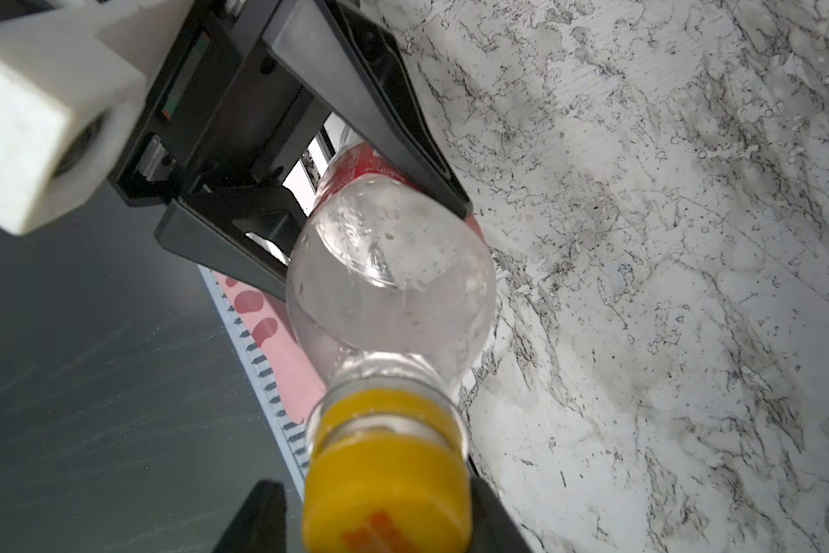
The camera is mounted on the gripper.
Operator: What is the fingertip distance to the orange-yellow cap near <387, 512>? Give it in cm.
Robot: 2.3
